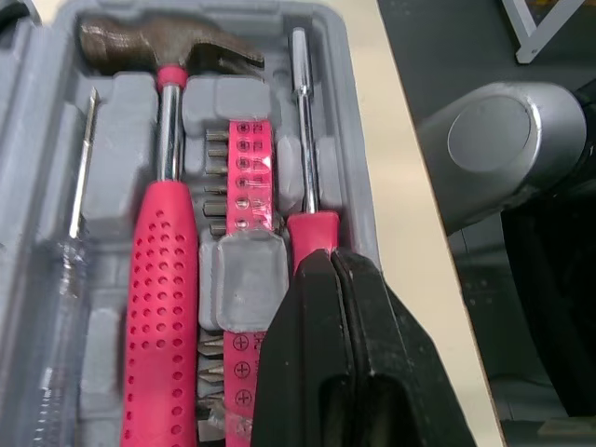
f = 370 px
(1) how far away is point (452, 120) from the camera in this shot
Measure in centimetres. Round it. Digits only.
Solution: 27
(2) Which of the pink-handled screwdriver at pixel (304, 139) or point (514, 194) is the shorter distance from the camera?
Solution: pink-handled screwdriver at pixel (304, 139)
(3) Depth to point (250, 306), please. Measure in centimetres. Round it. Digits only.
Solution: 11
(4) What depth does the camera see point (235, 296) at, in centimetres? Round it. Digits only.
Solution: 11
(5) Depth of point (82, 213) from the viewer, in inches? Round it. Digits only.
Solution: 5
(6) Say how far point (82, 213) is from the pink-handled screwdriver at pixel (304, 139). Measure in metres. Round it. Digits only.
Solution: 0.08
